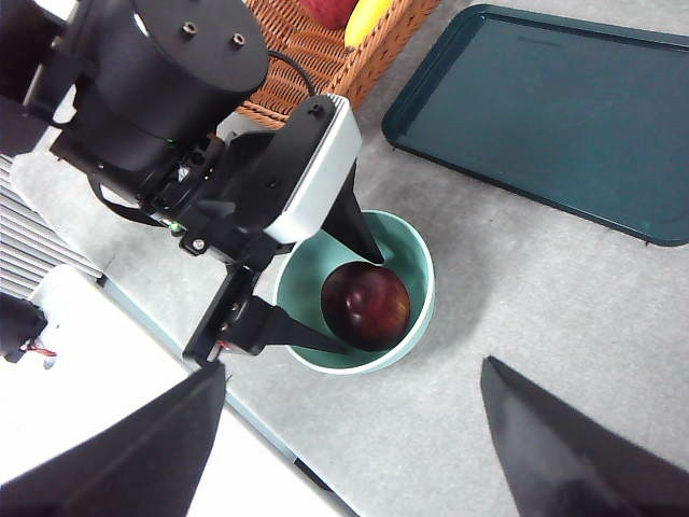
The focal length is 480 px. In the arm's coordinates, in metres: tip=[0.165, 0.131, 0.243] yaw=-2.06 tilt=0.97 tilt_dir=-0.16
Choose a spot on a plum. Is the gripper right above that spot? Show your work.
Plum: at (366, 308)
Going straight down, the gripper lands at: (505, 471)
Error right in the image ≈ -0.061 m
Error up in the image ≈ 0.090 m
Image right, in the arm's axes = (cos(yaw), sin(yaw)) = (cos(-2.06), sin(-2.06)) = (-0.470, -0.883)
Image up, in the arm's axes = (-sin(yaw), cos(yaw)) = (0.883, -0.470)
Move = error right * image right + error up * image up = -0.061 * (-0.470, -0.883) + 0.090 * (0.883, -0.470) = (0.108, 0.012) m
New position = tip + move = (0.165, 0.131) + (0.108, 0.012) = (0.273, 0.143) m
Distance to move = sqrt(0.108^2 + 0.012^2) = 0.109 m
Lined up (within 0.02 m)? 0.109 >= 0.02, so no
